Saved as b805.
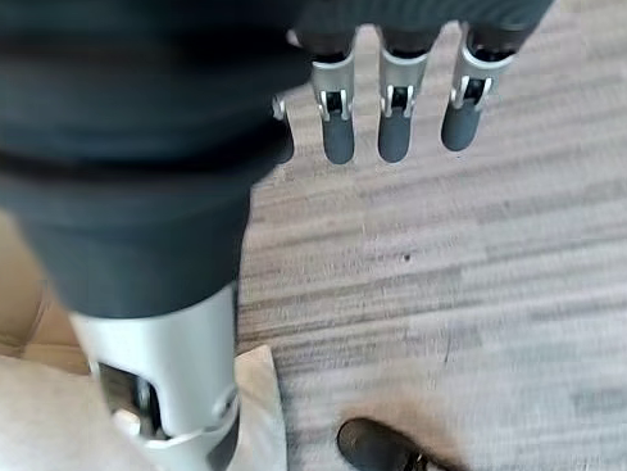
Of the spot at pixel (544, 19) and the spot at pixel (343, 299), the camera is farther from the spot at pixel (544, 19).
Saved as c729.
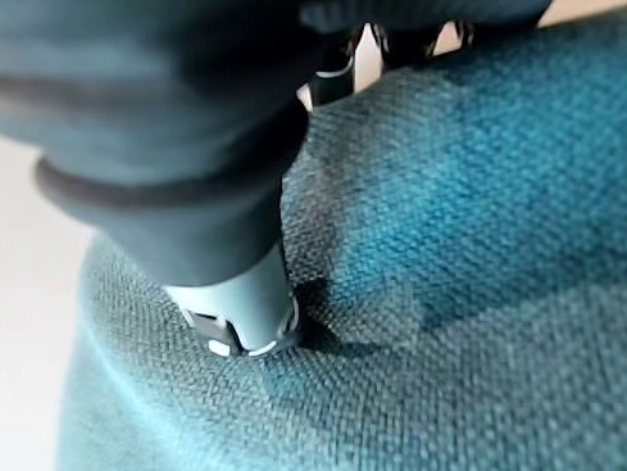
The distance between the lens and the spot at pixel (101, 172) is 0.063 m.
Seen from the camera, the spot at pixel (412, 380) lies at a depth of 0.098 m.
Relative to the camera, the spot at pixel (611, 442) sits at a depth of 0.075 m.
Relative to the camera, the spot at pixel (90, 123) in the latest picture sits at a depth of 0.054 m.
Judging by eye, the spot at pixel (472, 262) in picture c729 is 0.095 m from the camera.
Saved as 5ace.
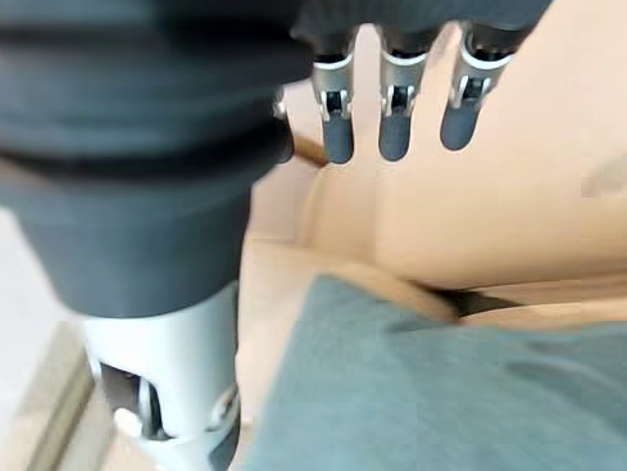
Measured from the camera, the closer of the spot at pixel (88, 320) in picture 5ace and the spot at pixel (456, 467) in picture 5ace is the spot at pixel (88, 320) in picture 5ace.
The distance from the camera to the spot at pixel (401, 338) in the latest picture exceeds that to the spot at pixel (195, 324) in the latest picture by 0.224 m.
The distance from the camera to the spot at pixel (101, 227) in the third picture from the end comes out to 0.048 m.
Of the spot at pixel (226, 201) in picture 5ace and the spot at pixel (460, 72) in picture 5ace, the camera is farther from the spot at pixel (460, 72) in picture 5ace.
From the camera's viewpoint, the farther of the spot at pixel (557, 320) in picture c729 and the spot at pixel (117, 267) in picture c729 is the spot at pixel (117, 267) in picture c729.
